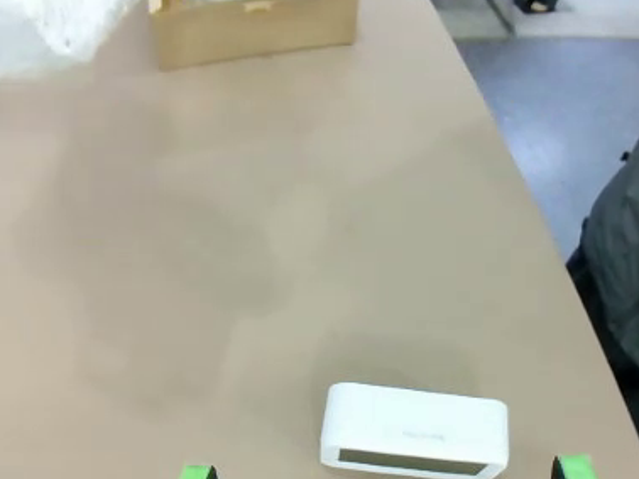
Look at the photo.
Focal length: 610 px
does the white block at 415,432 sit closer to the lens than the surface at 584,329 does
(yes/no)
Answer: yes
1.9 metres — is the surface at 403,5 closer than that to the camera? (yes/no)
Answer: yes
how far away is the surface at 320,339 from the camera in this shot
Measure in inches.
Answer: 20.7 inches
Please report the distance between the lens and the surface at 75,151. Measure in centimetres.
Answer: 64.6 centimetres
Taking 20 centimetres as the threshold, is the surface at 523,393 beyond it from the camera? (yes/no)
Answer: yes
